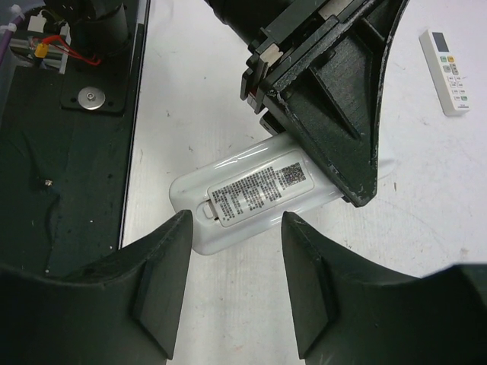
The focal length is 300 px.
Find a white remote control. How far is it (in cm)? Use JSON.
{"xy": [442, 62], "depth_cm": 46.5}
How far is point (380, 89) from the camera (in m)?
0.15
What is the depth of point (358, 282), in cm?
6.2
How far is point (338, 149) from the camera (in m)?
0.16
